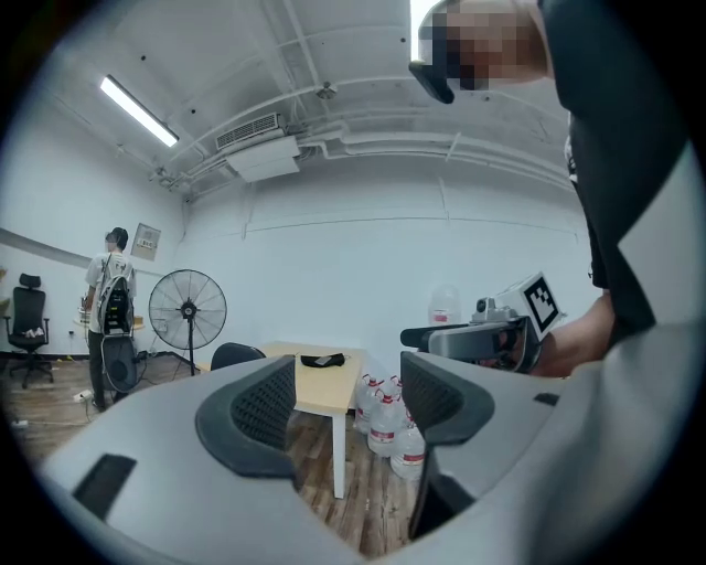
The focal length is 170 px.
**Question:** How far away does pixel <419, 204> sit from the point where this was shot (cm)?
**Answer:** 183.7 cm.

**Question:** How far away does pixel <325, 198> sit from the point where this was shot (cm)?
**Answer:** 203.9 cm.

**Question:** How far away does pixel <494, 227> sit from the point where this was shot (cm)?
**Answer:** 165.4 cm.

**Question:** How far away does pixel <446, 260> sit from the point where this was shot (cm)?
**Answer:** 169.3 cm.

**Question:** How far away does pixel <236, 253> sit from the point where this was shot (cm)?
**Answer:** 213.3 cm.

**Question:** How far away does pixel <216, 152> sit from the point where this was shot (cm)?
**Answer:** 172.2 cm.

